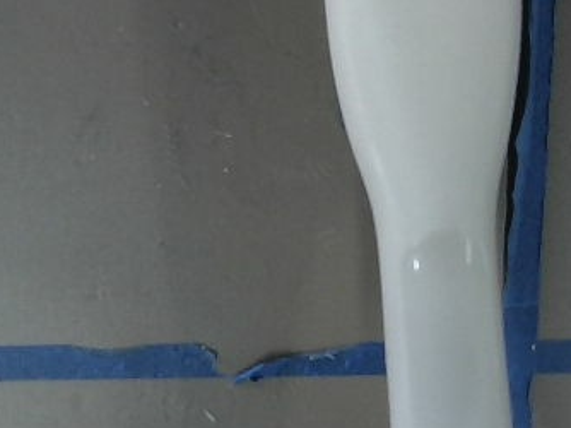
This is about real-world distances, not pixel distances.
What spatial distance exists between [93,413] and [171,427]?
2.2cm

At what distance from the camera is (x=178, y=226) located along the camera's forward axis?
0.211 m

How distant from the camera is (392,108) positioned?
0.152m

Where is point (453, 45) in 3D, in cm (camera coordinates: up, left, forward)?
(3.2, -3.2, 14.9)

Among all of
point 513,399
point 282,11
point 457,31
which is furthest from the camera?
point 513,399

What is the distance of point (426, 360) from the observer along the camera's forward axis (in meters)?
0.150

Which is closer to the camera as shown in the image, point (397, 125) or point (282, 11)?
point (397, 125)

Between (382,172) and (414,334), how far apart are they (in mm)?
32

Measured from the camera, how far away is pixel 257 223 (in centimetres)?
21.0

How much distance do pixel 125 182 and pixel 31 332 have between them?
49mm

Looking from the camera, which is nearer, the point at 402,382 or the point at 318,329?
the point at 402,382

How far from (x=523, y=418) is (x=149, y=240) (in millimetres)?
116

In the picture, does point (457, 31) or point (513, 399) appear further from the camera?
point (513, 399)

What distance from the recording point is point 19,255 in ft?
0.696

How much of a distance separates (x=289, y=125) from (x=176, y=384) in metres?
0.077

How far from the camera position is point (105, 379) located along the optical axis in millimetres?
219

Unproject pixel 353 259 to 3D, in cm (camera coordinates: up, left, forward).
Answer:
(-1.2, -1.8, 21.2)

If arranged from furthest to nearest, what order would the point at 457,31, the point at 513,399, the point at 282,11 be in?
the point at 513,399, the point at 282,11, the point at 457,31

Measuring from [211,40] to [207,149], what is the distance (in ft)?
0.091

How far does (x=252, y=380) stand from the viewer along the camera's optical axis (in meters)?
0.218

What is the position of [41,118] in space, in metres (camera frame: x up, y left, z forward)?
(0.024, 0.062, 0.205)

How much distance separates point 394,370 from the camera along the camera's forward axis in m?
0.156

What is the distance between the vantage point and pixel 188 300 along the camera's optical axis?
0.704 feet
